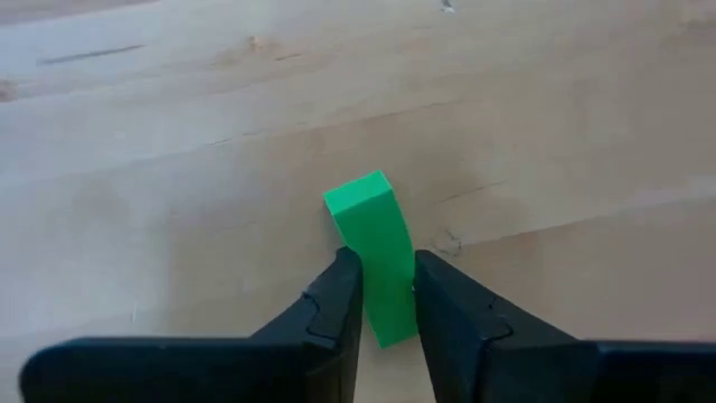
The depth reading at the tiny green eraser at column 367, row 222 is 3.8 inches.
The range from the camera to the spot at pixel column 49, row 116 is 3.9 inches.
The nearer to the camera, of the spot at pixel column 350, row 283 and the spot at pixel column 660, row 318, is the spot at pixel column 350, row 283.
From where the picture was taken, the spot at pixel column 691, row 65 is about 4.1 inches away.
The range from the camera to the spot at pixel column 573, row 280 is 4.3 inches.
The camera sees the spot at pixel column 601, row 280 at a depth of 4.3 inches.
